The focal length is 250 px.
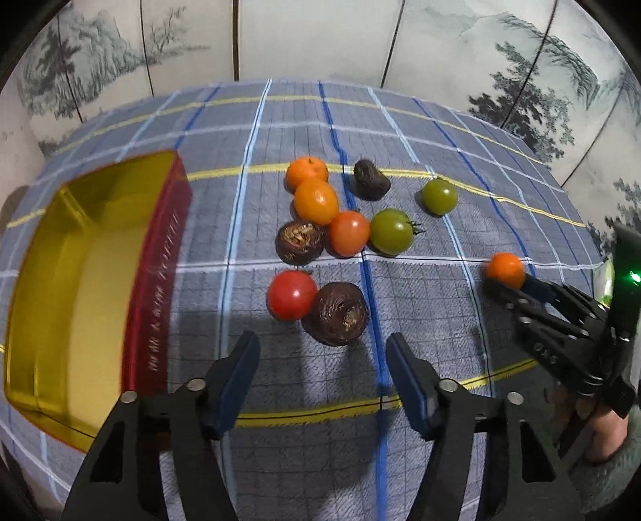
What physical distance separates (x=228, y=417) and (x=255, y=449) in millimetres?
74

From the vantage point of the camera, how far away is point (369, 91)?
1.300 ft

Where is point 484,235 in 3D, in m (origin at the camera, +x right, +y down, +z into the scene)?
(0.179, -0.038, 0.224)

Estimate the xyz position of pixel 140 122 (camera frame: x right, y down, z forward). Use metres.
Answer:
(-0.320, -0.262, 0.287)

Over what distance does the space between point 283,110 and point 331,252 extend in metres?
0.263

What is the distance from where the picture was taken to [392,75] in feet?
2.011

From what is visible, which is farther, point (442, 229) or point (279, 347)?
point (442, 229)

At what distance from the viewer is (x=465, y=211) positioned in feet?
0.777

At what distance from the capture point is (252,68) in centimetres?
57.2

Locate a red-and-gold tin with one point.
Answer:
(80, 289)

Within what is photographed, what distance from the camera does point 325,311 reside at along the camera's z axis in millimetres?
137

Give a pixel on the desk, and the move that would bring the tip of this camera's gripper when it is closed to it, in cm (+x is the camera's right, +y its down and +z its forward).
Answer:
[401, 132], offset (12.0, -24.0, 18.1)

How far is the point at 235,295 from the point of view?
16.3 cm

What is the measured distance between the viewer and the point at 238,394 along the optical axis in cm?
8.0

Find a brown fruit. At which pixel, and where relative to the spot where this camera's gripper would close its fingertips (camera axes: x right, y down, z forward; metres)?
(335, 314), offset (0.009, -0.010, 0.008)

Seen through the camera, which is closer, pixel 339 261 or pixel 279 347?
pixel 279 347

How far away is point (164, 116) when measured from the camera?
294mm

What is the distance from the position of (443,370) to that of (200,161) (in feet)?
1.011

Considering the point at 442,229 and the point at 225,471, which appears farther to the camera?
the point at 442,229

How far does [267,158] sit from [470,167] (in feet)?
0.949
